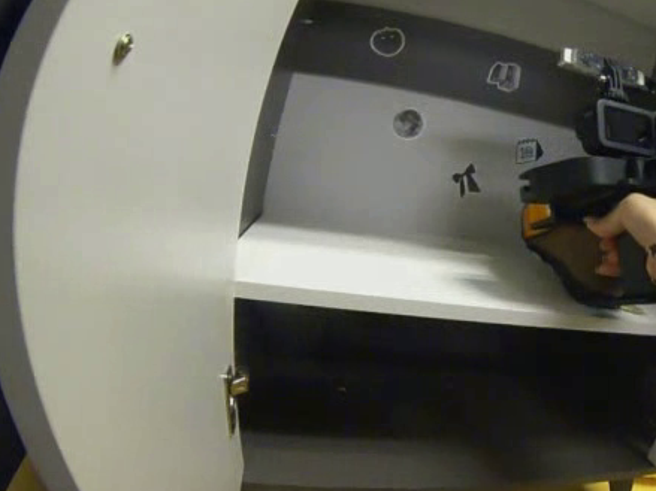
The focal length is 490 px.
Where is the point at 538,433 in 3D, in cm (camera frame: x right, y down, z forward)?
(22.7, 24.6, 46.5)

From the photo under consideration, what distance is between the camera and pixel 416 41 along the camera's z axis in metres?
0.572

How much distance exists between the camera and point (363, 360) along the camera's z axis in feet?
2.064

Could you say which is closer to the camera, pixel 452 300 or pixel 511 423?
pixel 452 300

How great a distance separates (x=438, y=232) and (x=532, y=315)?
0.267 m

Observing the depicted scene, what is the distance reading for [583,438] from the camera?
45.2 cm

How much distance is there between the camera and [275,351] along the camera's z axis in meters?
0.634

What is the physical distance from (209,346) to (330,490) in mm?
202

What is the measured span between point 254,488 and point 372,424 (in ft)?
0.535

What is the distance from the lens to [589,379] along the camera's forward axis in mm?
564

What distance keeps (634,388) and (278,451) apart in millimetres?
422

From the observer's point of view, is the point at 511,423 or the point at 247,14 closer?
the point at 247,14

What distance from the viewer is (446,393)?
1.820ft

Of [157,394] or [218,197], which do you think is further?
[218,197]

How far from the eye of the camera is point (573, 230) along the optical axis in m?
0.412

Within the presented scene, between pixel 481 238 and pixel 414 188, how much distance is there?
0.123 metres

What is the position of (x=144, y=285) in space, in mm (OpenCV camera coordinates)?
(-77, 15, 186)

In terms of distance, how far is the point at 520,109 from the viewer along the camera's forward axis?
0.586m

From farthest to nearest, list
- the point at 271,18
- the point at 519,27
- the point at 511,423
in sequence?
the point at 519,27, the point at 511,423, the point at 271,18

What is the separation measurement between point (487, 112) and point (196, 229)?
473 mm

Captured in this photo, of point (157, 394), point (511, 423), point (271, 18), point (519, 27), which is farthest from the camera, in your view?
point (519, 27)

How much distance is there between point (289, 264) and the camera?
428mm

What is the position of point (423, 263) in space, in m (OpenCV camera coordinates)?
(0.100, 0.021, 0.493)
